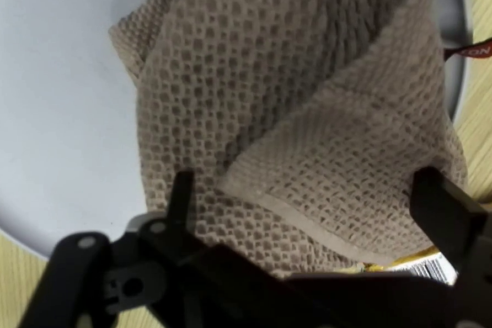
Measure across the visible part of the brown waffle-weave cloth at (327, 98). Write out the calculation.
Real span: about 11.1 cm
Edge pixels: (137, 130), (443, 80)
Span in the image = sqrt((443 - 137)^2 + (130 - 80)^2) = 310 px
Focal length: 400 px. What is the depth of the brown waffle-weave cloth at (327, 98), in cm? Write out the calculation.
Depth = focal length * real span / span in the image = 400 * 11.1 / 310 = 14.3 cm
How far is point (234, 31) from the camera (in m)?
0.133
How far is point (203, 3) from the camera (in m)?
0.131
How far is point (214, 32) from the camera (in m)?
0.134
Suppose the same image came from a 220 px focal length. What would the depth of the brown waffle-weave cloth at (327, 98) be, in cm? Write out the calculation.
Depth = focal length * real span / span in the image = 220 * 11.1 / 310 = 7.9 cm
